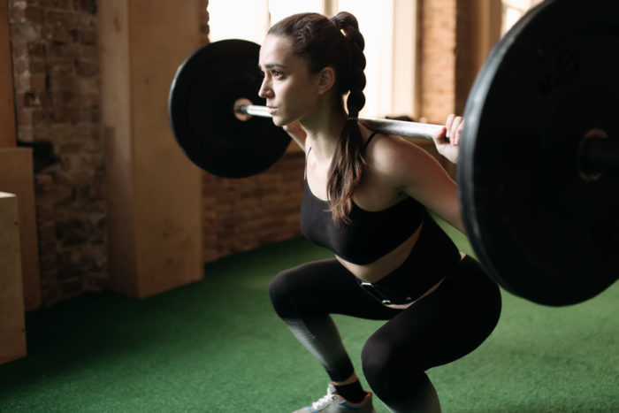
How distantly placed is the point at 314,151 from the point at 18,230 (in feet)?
4.25

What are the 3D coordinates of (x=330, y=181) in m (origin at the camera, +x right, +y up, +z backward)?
(0.05, 0.06, -1.49)

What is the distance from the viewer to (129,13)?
284 centimetres

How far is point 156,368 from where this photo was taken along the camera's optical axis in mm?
2307

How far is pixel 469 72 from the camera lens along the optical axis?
6.18 m

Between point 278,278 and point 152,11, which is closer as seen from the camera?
point 278,278

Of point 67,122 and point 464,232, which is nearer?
point 464,232

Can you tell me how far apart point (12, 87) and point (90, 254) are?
89 cm

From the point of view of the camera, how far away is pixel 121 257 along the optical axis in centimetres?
311

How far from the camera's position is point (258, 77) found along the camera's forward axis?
2184 mm

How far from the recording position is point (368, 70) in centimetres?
545

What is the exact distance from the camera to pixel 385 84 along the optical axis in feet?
18.5

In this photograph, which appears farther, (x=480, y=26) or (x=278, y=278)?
(x=480, y=26)

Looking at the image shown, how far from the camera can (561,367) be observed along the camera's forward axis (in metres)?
2.27

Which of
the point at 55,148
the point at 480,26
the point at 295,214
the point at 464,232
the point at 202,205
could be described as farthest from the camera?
the point at 480,26

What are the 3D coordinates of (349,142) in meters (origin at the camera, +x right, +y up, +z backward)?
(0.10, 0.15, -1.47)

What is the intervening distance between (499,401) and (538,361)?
406 mm

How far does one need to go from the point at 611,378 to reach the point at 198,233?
2.11 m

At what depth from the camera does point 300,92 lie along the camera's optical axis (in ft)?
4.77

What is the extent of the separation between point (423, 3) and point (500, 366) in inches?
167

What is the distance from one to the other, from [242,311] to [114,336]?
60 cm

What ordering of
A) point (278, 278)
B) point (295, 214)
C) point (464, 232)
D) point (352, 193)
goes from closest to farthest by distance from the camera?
point (464, 232) → point (352, 193) → point (278, 278) → point (295, 214)

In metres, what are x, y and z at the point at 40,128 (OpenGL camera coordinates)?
(-1.25, 0.36, -2.83)
